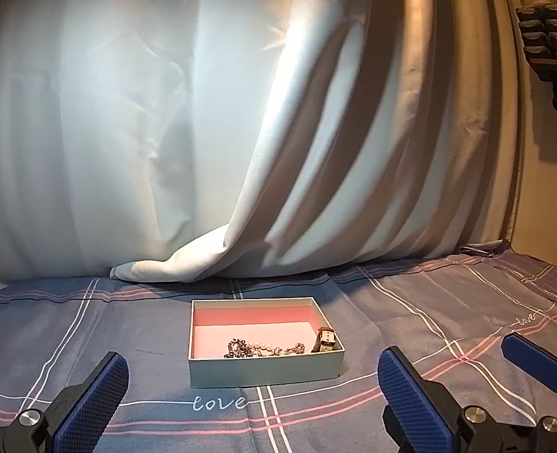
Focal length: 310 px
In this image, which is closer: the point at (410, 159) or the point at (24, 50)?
point at (24, 50)
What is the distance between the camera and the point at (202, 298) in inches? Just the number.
22.3
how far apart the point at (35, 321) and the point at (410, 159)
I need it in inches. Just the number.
31.8
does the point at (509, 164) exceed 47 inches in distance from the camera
no
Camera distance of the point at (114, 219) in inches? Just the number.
21.4
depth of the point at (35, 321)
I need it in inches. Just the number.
16.7
